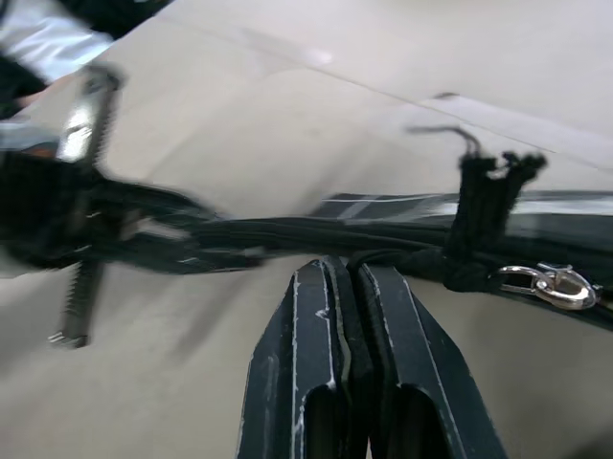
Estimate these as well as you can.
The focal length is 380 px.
Operator: Tell me how far it is between the metal clasp at [548, 283] and point [490, 259]. (Unit: mm) Tell me briefly.
Robot: My estimate is 12 mm.
Operator: How far would I have to move to get from point [55, 75] to point [346, 154] in a straight line? (Unit: mm) Tell me briefly.
Robot: Around 834 mm, point to point.
Operator: Report the depth value at the metal clasp at [548, 283]. (Unit: mm) Tell me briefly.
Robot: The metal clasp at [548, 283] sits about 81 mm away.
Operator: Would point [50, 174] be more than 300 mm from the camera in this shot?
Robot: no
Operator: Is the separation between point [490, 259] and the camera under 190 mm?
Robot: yes
Operator: distance camera point [348, 82]
(Unit: mm) Tell me briefly.
Robot: The camera is 294 mm from point [348, 82].
Operator: Point [346, 154]: more than 100 mm from the lens or not?
Robot: yes
